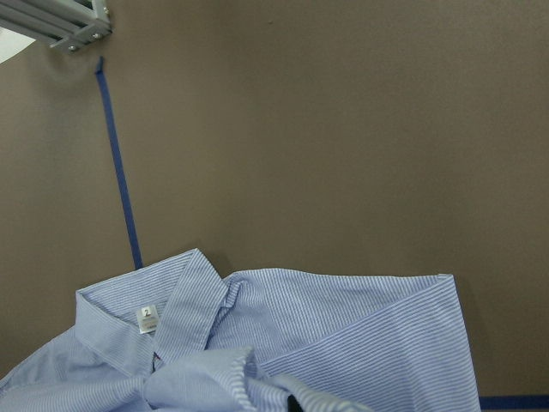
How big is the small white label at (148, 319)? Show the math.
Real size ≈ 2.4 cm
Endpoints: (145, 307), (151, 331)
Size in the image = √((151 − 145)² + (331 − 307)²) = 25 px
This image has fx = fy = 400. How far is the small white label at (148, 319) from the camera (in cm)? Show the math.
Depth = focal length × real size / size in the image = 400 × 2.4 / 25 = 38.4 cm
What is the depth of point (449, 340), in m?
0.285
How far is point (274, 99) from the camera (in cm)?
33.5
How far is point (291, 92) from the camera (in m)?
0.329
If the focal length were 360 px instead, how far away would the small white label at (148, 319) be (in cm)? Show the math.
Depth = focal length × real size / size in the image = 360 × 2.4 / 25 = 34.6 cm
